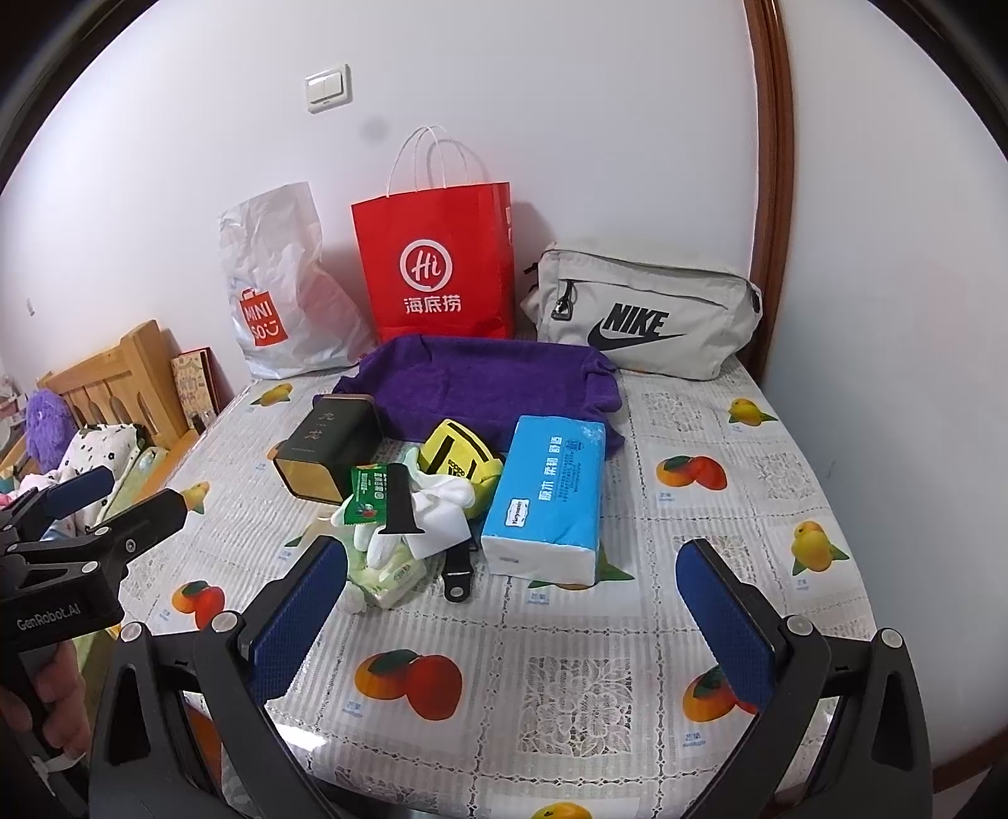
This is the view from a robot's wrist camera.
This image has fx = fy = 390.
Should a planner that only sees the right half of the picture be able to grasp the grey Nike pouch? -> yes
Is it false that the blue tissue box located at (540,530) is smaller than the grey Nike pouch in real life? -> no
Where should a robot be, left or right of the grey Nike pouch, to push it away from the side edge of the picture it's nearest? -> right
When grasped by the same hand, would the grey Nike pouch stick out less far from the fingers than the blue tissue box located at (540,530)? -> no
